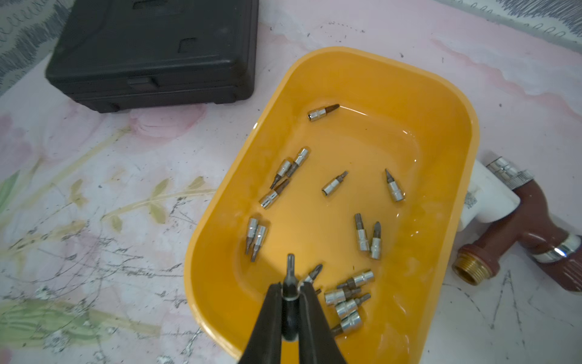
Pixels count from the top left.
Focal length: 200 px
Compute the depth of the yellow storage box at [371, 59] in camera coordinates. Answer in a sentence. In this image, the depth of the yellow storage box at [371, 59] is roughly 186 millimetres.
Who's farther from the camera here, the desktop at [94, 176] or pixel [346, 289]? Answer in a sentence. Given the desktop at [94, 176] and pixel [346, 289], the farther one from the lens is the desktop at [94, 176].
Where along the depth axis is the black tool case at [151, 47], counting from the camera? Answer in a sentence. The black tool case at [151, 47] appears at a camera distance of 219 millimetres.
